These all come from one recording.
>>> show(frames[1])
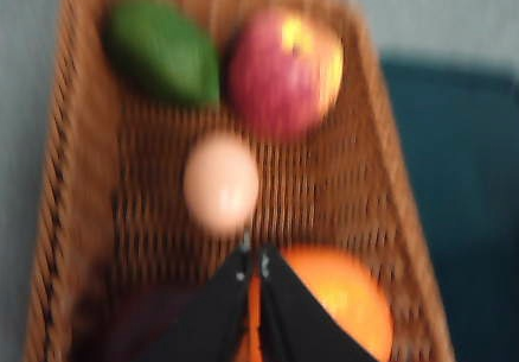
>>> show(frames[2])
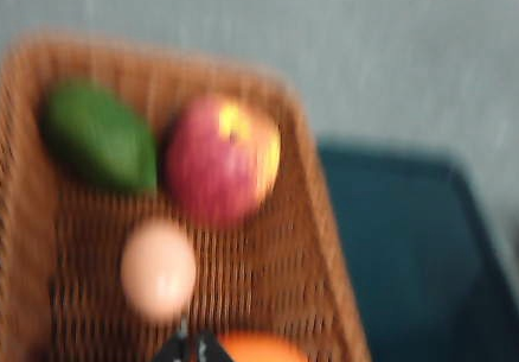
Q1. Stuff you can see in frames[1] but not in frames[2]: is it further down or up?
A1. down

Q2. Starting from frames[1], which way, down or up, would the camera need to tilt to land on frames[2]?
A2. up

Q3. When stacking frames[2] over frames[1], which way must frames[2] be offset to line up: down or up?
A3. up

